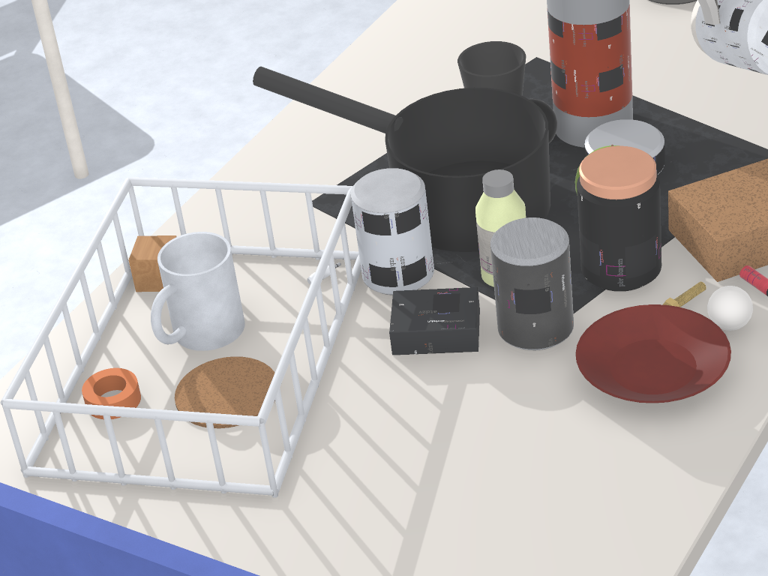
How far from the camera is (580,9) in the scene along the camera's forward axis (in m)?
1.98

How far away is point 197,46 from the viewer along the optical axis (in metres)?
4.07

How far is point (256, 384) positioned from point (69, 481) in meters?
0.20

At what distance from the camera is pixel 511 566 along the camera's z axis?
160.0cm

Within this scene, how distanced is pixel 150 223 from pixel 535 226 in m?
1.86

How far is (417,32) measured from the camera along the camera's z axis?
2.33 m

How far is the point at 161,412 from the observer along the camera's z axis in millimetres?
1663

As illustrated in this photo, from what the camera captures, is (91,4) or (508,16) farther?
(91,4)

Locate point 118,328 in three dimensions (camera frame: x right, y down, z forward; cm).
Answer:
(-26.9, 4.1, 191.8)

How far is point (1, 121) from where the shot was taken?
391.1cm

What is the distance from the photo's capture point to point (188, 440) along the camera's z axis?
177.1 centimetres

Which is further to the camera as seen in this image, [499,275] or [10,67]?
[10,67]

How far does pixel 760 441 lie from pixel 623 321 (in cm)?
19.0

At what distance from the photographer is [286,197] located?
207.3 centimetres

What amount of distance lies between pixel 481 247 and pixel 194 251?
0.29 metres

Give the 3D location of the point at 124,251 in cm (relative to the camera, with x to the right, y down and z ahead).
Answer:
(-26.9, -3.8, 196.0)

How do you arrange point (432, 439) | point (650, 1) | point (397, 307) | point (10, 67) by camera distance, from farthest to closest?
1. point (10, 67)
2. point (650, 1)
3. point (397, 307)
4. point (432, 439)
